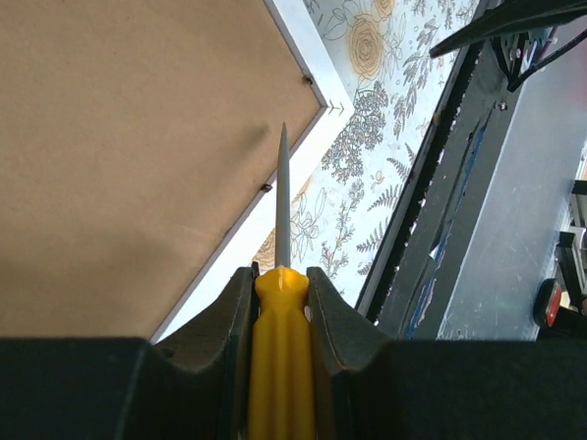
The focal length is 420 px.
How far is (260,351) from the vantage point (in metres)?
0.098

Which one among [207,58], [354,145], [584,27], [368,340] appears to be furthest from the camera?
[584,27]

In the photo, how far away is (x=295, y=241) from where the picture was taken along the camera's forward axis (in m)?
0.262

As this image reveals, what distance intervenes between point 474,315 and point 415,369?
20.74 inches

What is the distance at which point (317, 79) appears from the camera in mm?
218

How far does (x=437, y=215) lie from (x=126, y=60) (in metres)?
0.318

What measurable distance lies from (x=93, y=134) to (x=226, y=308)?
8.9 cm

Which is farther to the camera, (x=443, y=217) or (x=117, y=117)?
(x=443, y=217)

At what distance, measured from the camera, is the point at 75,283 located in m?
0.152

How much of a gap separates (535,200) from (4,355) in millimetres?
702

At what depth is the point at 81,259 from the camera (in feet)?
0.498

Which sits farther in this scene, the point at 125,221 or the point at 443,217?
the point at 443,217

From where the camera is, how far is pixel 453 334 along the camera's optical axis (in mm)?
470

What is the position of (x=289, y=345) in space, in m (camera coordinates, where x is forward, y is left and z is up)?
(0.100, 0.001, -0.030)

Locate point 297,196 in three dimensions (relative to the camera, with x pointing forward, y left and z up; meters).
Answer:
(0.258, -0.002, 0.014)

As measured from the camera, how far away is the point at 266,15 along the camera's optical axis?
194 millimetres

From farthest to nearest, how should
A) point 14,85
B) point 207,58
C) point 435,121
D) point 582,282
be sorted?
point 582,282
point 435,121
point 207,58
point 14,85

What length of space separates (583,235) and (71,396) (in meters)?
1.022

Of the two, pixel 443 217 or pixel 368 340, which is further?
pixel 443 217

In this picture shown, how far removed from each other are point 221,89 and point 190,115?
0.020 m

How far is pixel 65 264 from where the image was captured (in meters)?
0.148

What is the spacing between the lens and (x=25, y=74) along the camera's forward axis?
0.130 m

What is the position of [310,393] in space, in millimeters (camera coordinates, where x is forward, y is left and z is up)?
(90, -4, -37)
